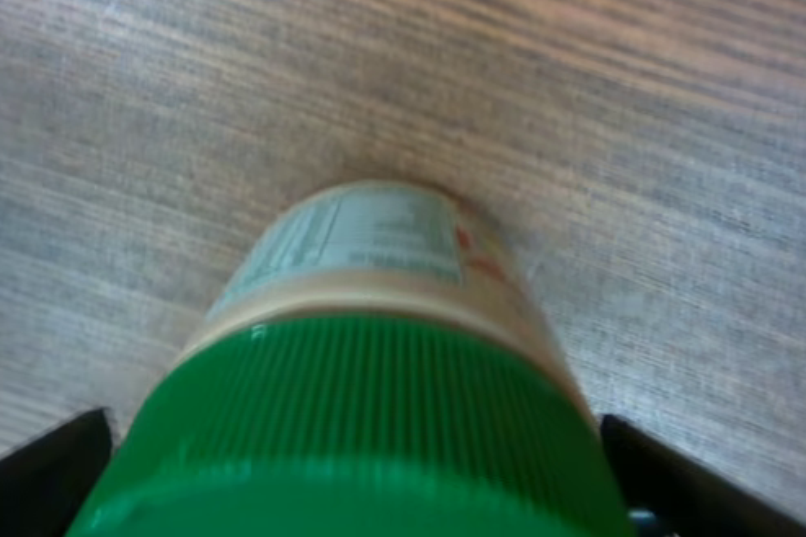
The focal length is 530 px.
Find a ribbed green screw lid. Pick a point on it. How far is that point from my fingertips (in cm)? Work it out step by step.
Where the fingertips would meet: at (349, 439), depth ≈ 9.5 cm
Ribbed green screw lid: at (349, 425), depth ≈ 4.9 cm
Ahead = object depth - fingertip depth = 4.9 - 9.5 = -4.6 cm
Right of the fingertips ≈ 0.0 cm
Down from the fingertips ≈ -1.8 cm
Distance = √(ahead² + right² + down²) = √((-4.6)² + 0.0² + (-1.8)²) = 4.9 cm
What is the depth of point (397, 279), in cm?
7.1
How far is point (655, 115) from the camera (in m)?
0.107
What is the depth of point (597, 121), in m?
0.109
